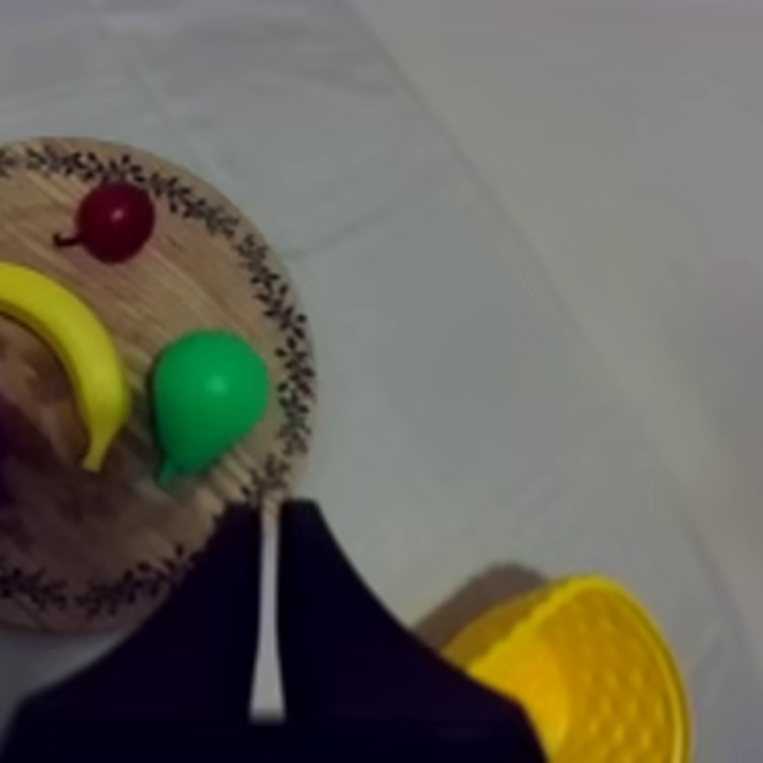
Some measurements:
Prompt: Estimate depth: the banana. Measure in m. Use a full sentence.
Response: Seen from the camera, the banana lies at a depth of 0.428 m.

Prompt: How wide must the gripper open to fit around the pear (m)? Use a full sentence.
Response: The pear is roughly 0.065 m across.

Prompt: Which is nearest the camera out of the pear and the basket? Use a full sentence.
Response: In the comparison between the pear and the basket, the closer to the camera is the pear.

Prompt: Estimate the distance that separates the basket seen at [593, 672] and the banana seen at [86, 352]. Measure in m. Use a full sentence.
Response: In the real scene, the basket and the banana are separated by 0.391 m, point to point.

